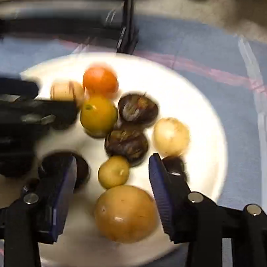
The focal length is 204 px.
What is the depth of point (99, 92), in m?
0.230
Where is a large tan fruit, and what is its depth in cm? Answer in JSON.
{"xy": [125, 214], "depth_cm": 12.4}
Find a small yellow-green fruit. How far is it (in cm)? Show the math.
Pixel: (114, 172)
Edge pixels: (97, 176), (130, 167)
Apparent size = √((130 − 97)² + (176 − 167)²) = 34 px
Real size ≈ 2.8 cm
Depth = focal length × real size ÷ apparent size = 204 × 2.8 ÷ 34 = 16.8 cm
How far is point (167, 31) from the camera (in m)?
0.386
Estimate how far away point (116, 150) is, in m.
0.178
